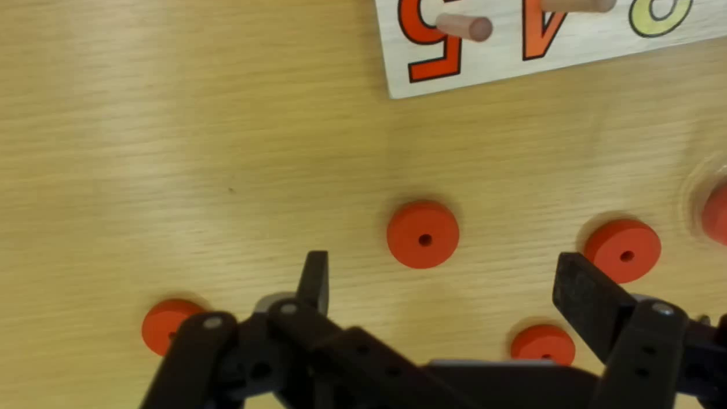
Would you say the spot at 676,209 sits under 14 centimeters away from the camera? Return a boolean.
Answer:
false
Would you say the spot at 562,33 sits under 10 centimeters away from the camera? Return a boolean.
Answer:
false
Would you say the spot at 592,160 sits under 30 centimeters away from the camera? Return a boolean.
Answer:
true
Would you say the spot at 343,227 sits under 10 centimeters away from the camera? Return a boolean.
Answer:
false
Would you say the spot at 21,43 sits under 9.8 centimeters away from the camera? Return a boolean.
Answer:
false
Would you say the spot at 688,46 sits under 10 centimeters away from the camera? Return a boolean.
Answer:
false
